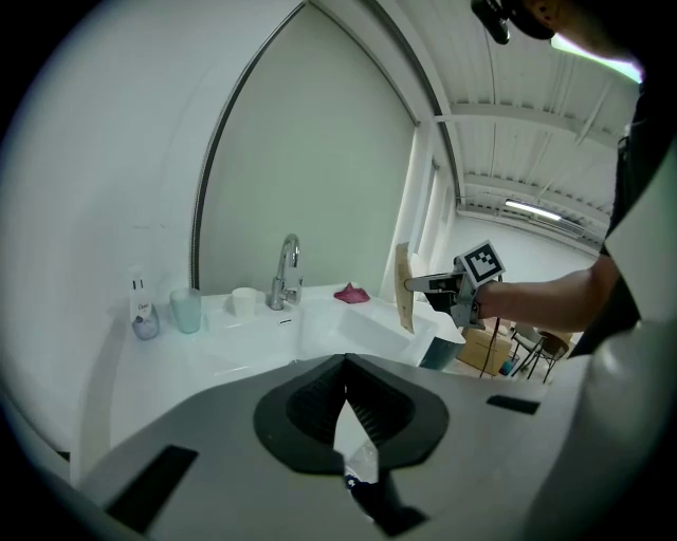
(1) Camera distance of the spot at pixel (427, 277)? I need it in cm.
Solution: 29.5 cm
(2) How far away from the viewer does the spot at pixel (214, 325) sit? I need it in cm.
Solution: 35.2 cm
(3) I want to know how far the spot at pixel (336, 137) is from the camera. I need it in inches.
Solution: 29.0 in
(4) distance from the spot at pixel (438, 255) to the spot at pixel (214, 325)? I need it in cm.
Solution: 347.2 cm
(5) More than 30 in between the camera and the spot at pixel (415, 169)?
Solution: Yep
